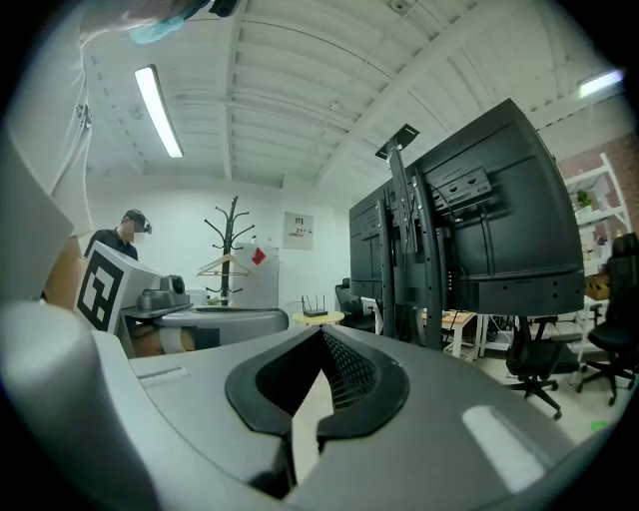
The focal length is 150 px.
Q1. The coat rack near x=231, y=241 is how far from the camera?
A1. ~1.00 meters

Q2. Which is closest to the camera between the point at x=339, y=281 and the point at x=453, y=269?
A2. the point at x=453, y=269

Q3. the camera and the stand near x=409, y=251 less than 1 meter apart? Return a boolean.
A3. true

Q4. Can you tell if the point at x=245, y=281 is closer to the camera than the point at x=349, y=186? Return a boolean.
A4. true

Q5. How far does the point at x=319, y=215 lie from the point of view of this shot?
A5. ~2.48 meters

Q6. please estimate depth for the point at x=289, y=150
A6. ~1.88 meters

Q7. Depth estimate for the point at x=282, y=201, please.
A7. ~2.25 meters

